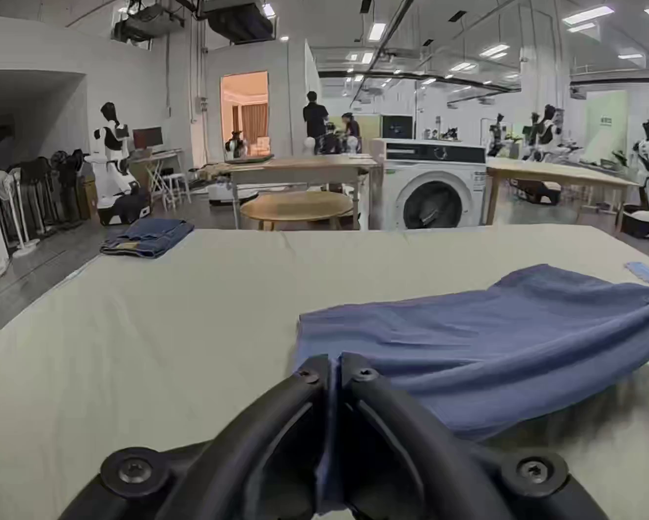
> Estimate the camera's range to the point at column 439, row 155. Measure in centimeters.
127.6 cm.
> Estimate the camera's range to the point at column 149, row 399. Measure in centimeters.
30.7 cm.
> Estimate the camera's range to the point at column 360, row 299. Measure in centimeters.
54.5 cm.
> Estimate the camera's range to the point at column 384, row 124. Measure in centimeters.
716.3 cm.
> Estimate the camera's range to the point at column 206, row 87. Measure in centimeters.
511.6 cm.
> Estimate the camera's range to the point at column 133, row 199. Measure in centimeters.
283.1 cm.
